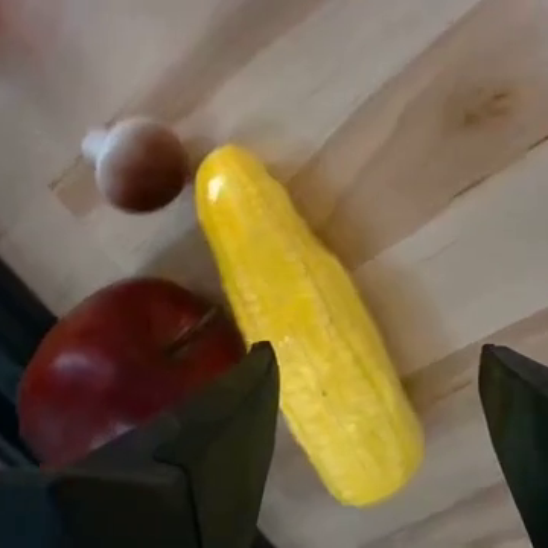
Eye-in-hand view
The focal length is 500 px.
Q1. Sweeping upward from the bottom border of the picture, would the dark red apple near column 122, row 369 be reached after the small mushroom near column 137, row 165?
A1. no

Q2. If this image were a map with north pointing up, which of the small mushroom near column 137, row 165 or the dark red apple near column 122, row 369 would lie further north?
A2. the small mushroom

Q3. To close the horizontal gap between the dark red apple near column 122, row 369 and the gripper by moving only the dark red apple near column 122, row 369, should it be shifted left or right?
A3. right

Q4. Which way, left or right, would I slide the gripper in a photo edit to move it toward the small mushroom near column 137, row 165?
A4. left

